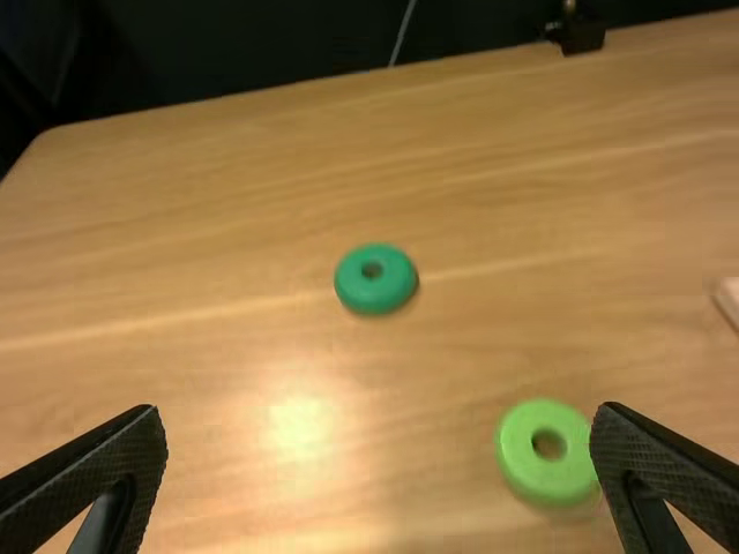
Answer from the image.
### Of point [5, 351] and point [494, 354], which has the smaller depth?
point [494, 354]

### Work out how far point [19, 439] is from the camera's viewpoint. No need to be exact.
approximately 29 centimetres

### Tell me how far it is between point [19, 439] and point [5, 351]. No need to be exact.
approximately 9 centimetres

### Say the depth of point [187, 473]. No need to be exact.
approximately 26 centimetres

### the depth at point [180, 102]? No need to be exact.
approximately 61 centimetres

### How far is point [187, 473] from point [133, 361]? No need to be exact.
approximately 10 centimetres

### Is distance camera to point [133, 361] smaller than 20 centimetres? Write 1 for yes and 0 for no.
0

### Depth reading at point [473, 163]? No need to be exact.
approximately 42 centimetres

